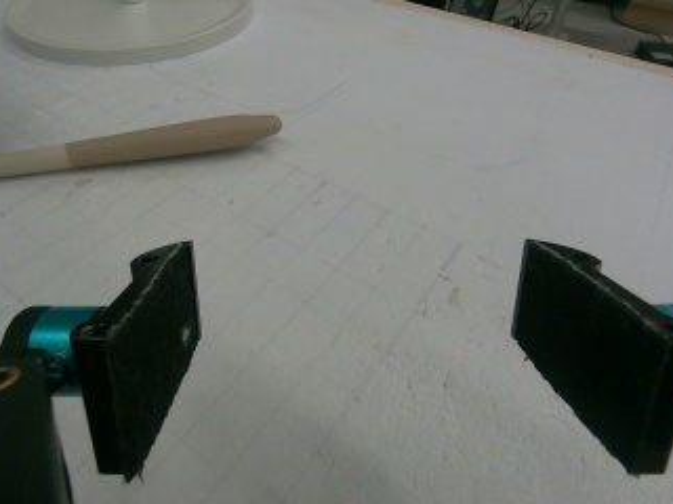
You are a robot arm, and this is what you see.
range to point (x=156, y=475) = 6 inches
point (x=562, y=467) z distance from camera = 6 inches
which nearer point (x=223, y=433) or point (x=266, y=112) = point (x=223, y=433)
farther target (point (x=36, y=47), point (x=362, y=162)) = point (x=36, y=47)
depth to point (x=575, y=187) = 10 inches
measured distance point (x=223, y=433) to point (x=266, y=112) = 8 inches
